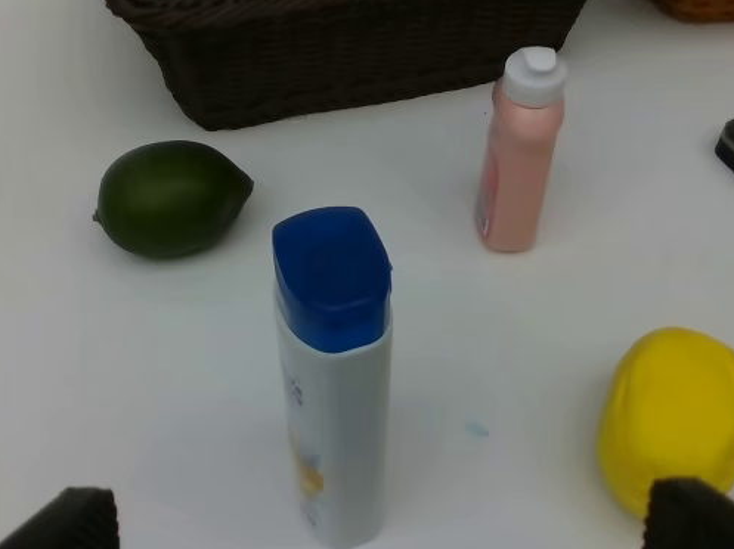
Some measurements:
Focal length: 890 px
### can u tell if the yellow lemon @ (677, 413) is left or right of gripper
Right.

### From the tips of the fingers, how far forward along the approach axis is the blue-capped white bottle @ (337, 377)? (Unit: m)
0.136 meters.

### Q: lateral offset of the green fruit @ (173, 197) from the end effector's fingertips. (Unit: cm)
Left: 9.2 centimeters.

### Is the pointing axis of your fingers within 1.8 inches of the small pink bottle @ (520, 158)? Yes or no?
No.

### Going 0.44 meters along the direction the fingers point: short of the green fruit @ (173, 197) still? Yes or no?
No.

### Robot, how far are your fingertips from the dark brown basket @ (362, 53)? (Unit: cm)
42.3 centimeters.

